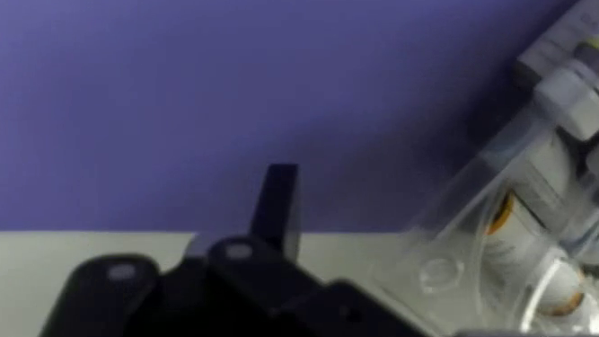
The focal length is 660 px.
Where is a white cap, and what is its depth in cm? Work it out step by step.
Pixel: (574, 96)
Endpoints: (556, 120), (598, 78)
Apparent size = √((598 - 556)² + (120 - 78)²) = 59 px
True size ≈ 1.7 cm
Depth = focal length × true size / apparent size = 660 × 1.7 / 59 = 19.0 cm
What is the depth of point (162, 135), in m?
0.206
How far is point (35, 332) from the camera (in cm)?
21.8
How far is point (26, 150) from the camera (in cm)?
19.6
